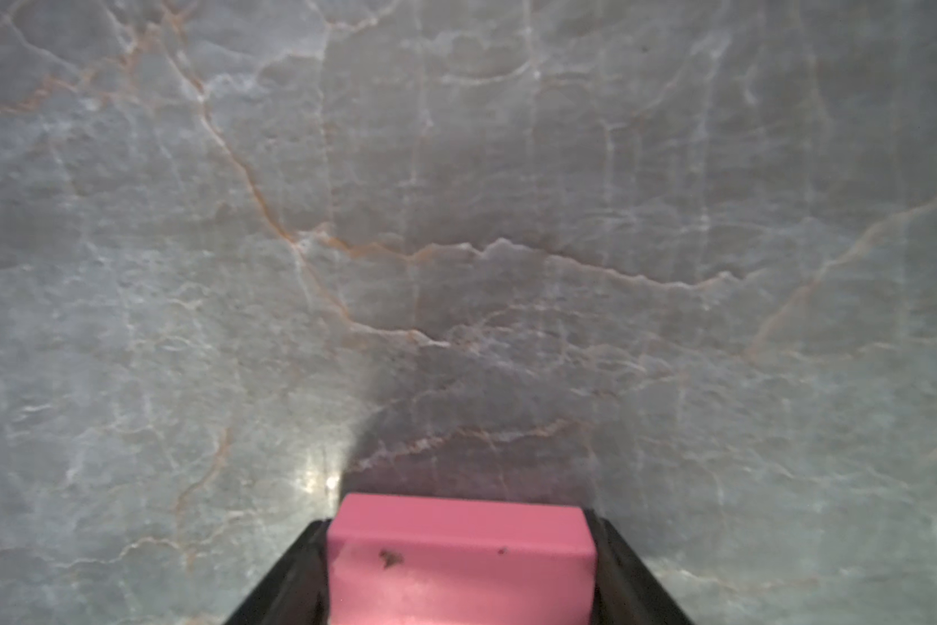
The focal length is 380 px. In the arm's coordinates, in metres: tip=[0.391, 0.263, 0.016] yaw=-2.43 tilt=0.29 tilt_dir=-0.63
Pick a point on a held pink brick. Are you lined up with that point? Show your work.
Held pink brick: at (460, 587)
Spot straight below the gripper: (453, 548)
Offset right in the image ≈ 0.002 m
Offset up in the image ≈ -0.001 m
Image right, in the arm's axes = (cos(yaw), sin(yaw)) = (cos(-2.43), sin(-2.43)) = (-0.757, -0.653)
Image up, in the arm's axes = (-sin(yaw), cos(yaw)) = (0.653, -0.757)
Move = offset right × image right + offset up × image up = 0.002 × (-0.757, -0.653) + (-0.001) × (0.653, -0.757) = (-0.002, -0.001) m
Target = tip + move = (0.391, 0.263) + (-0.002, -0.001) = (0.389, 0.262) m
Length of the move = √((-0.002)² + (-0.001)²) = 0.002 m
Lined up (within 0.02 m)? 0.002 < 0.02, so yes
